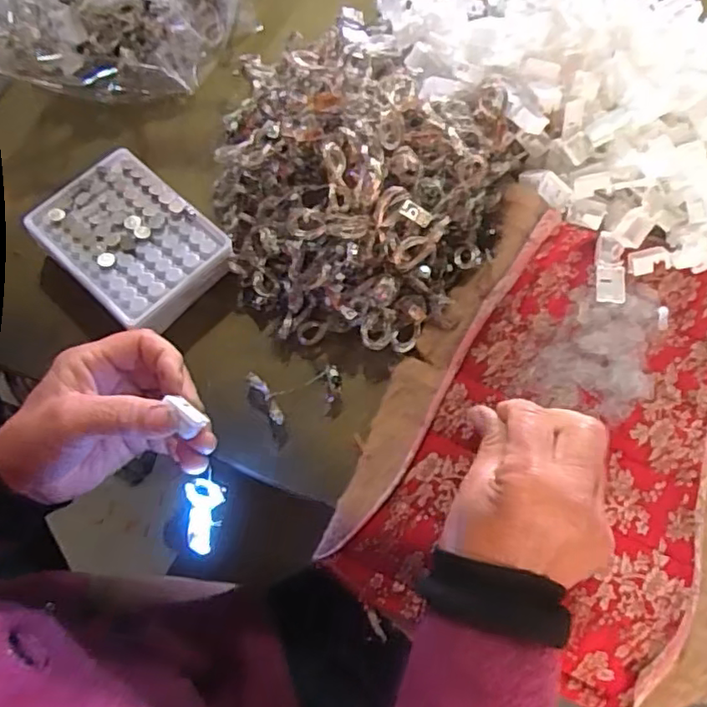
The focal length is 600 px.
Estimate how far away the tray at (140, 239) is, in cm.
44.4
